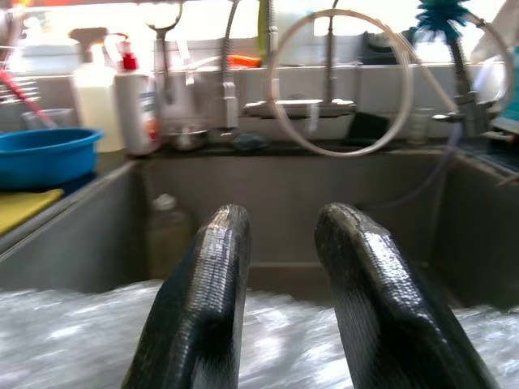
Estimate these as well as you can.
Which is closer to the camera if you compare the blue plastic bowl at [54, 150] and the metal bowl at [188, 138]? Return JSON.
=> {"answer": "blue plastic bowl"}
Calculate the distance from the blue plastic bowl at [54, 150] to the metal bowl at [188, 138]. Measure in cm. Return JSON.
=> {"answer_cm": 21.5}
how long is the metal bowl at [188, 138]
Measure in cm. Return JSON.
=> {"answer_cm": 7.4}
